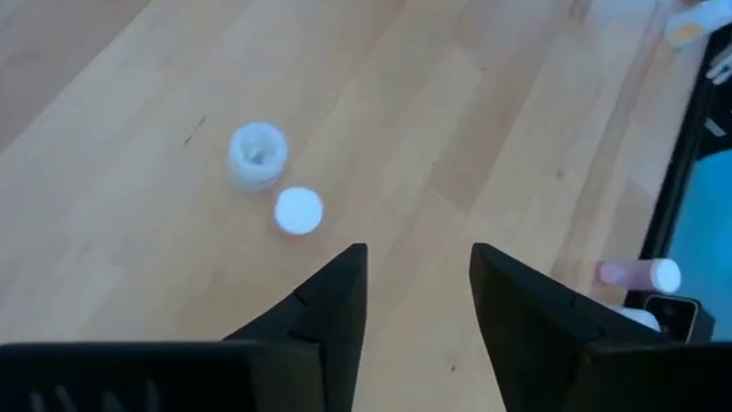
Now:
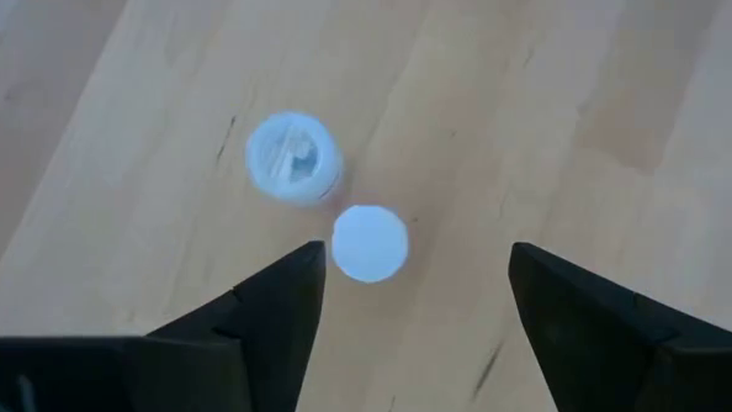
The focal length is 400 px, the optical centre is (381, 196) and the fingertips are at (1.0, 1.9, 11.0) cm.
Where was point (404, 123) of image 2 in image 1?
[324, 147]
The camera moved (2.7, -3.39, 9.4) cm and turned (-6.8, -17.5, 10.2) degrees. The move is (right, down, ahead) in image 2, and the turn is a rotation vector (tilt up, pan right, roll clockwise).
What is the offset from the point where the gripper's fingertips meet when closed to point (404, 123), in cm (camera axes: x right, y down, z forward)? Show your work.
Match in image 1: (324, 147)
Lens distortion: small
With the camera's turn undone = (324, 147) rotated by (6.8, 17.5, -10.2) degrees = (434, 98)
Parallax in x = 434 - 404 = 30 px
Pixels from centre = 434 - 381 = 53 px
Depth = (focal length * move right - pixels from centre * move ahead) / parallax = (400 * 2.7 - 53 * 9.4) / 30 = (1080 - 498.2) / 30 = 581.8 / 30 = 19.4 cm
Right of the camera = (x - centre x) * depth / focal length = (404 - 381) * 19.4 / 400 = 1.1 cm
Down from the camera = (y - centre y) * depth / focal length = (123 - 196) * 19.4 / 400 = -3.5 cm
Offset = (right, down, depth) - fingertips = (1.1, -3.5, 19.4) - (1.0, 1.9, 11.0) = (0.1, -5.4, 8.4) cm
Between the fingers? no
